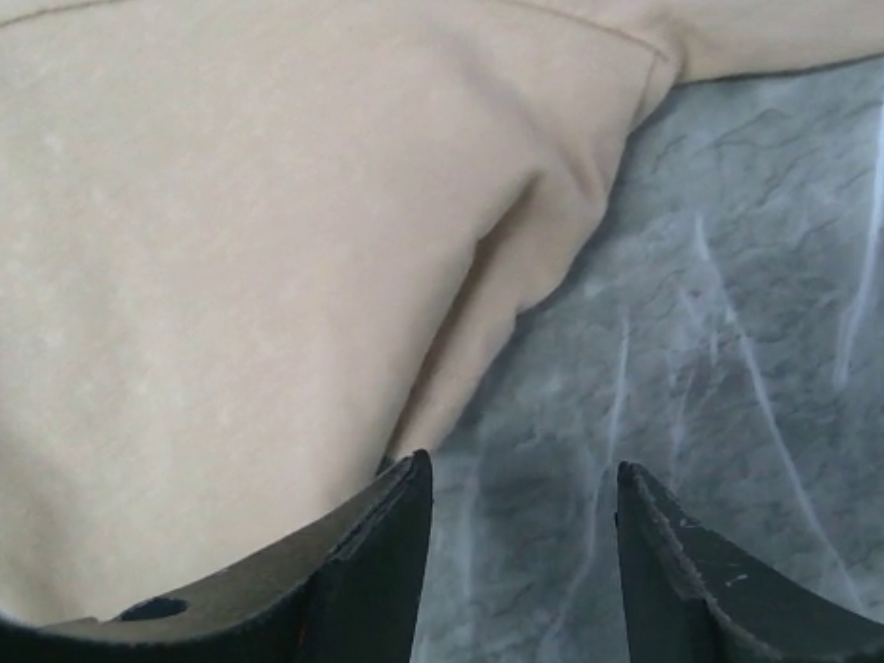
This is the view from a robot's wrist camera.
Operator: How big is the sideways gap from the hand to the tan cloth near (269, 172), and which way? Say it as you would aloud.
Robot: Two inches left.
